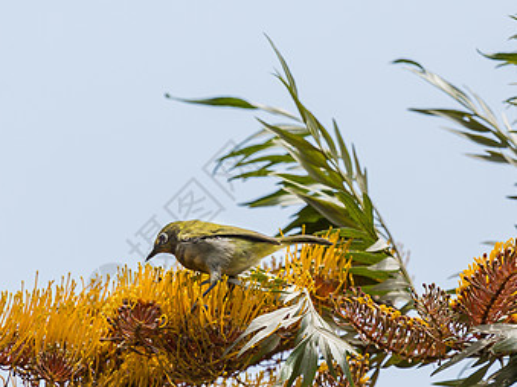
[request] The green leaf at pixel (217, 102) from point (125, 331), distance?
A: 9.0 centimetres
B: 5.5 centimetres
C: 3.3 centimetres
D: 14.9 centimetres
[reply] D
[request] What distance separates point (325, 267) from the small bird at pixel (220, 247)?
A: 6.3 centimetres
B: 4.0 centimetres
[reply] A
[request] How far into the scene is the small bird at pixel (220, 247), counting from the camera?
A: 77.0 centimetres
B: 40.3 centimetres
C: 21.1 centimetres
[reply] A
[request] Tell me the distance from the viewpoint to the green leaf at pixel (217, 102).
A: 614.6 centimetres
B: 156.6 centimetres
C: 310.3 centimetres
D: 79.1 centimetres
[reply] D
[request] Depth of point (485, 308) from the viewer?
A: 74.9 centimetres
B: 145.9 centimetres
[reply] A
